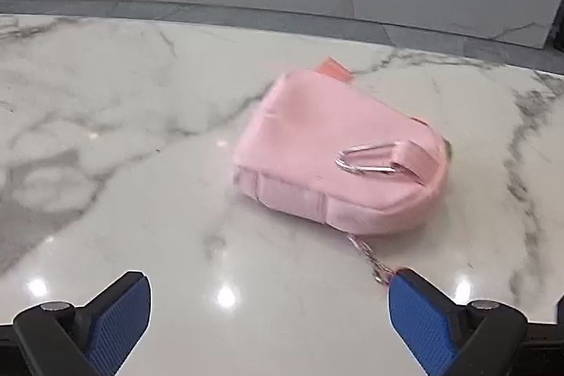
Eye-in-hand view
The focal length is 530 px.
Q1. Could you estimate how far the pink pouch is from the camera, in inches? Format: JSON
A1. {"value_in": 12.0}

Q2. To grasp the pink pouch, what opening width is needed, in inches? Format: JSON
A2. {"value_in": 3.3}

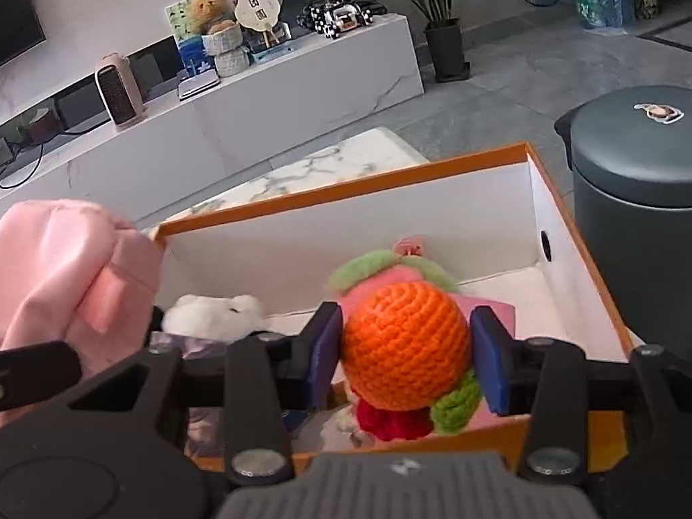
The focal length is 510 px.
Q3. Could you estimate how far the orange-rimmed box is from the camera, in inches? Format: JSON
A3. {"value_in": 14.8}

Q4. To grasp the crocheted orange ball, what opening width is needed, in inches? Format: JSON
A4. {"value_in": 1.3}

